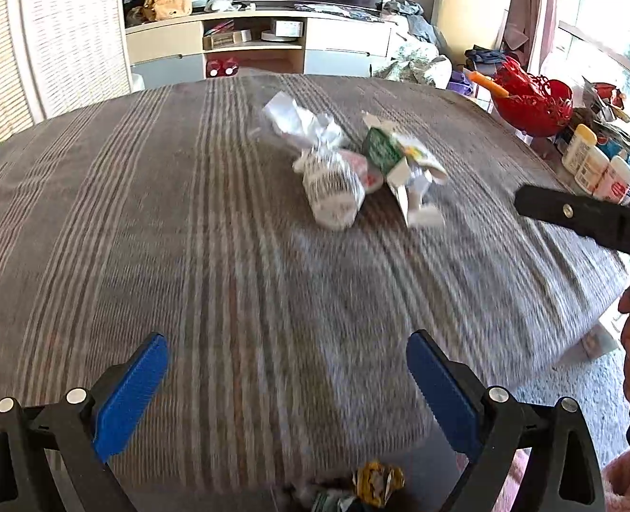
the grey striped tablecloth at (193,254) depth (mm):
178
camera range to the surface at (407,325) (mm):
163
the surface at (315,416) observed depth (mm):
126
